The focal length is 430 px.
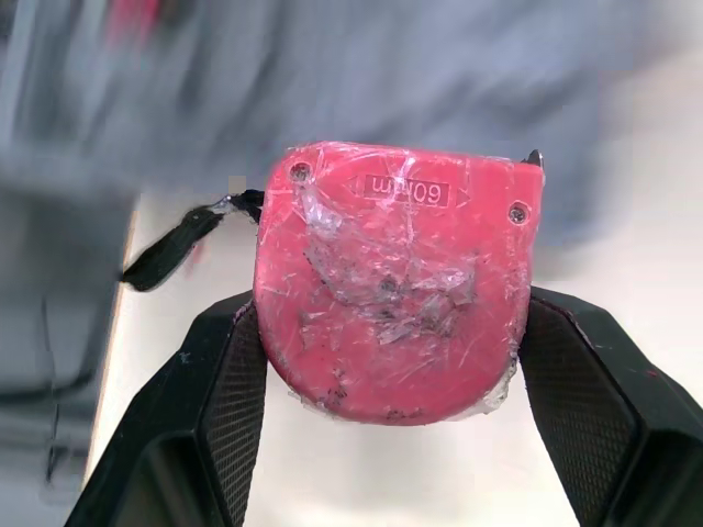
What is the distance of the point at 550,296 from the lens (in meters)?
0.089

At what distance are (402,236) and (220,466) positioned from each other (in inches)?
2.03

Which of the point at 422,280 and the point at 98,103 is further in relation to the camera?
the point at 98,103

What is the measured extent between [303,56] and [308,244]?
12.4 cm

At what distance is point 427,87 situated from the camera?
18.8 cm

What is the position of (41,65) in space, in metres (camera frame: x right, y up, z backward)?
(-0.131, 0.084, -0.180)

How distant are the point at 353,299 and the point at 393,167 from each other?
0.092 feet

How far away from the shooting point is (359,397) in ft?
0.274

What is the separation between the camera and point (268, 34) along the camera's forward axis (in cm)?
18.2

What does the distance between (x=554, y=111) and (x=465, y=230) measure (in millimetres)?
134

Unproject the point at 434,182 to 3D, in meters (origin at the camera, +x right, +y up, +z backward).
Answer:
(0.016, 0.017, -0.088)

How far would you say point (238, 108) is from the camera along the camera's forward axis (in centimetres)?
17.8

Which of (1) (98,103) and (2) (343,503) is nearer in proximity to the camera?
(2) (343,503)

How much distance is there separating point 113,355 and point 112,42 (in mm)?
129

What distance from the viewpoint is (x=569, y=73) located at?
7.40 inches

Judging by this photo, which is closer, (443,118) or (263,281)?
(263,281)

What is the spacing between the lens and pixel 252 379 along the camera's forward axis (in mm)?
84

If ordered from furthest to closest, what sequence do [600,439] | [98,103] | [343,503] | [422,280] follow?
[98,103]
[343,503]
[422,280]
[600,439]

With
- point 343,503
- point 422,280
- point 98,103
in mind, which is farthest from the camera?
point 98,103

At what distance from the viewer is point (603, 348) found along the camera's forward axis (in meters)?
0.067

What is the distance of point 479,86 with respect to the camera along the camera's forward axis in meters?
0.188

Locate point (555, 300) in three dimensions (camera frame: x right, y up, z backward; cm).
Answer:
(4.0, -0.7, -8.6)
